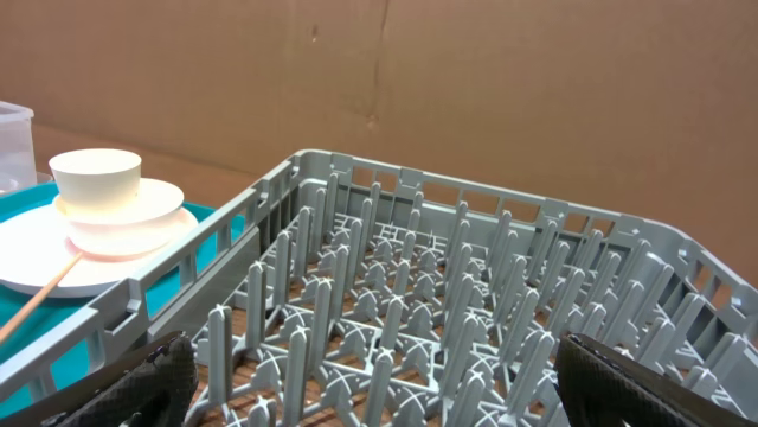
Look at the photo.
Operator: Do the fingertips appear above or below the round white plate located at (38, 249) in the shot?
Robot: The fingertips appear below the round white plate located at (38, 249) in the shot.
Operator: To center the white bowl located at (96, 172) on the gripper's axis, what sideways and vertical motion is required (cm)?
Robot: To line the gripper up with the white bowl located at (96, 172) in its own frame, it should move 26.9cm to the left and 4.6cm down.
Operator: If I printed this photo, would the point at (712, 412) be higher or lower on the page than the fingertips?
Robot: The point at (712, 412) is lower in the photo.
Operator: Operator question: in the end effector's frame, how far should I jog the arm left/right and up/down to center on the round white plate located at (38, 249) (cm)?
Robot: To line the gripper up with the round white plate located at (38, 249) in its own frame, it should move 31.7cm to the left and 10.9cm down.
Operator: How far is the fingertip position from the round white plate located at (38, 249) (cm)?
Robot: About 40.9cm from the round white plate located at (38, 249).
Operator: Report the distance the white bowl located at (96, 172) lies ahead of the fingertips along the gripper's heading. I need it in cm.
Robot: About 27.3cm along the axis.
